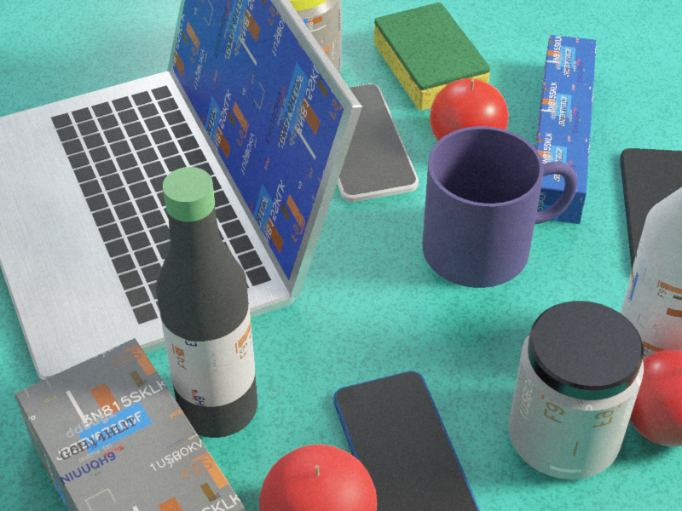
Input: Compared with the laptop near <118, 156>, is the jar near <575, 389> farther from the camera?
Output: no
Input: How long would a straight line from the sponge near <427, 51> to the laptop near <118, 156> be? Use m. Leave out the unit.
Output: 0.303
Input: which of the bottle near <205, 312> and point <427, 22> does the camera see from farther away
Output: point <427, 22>
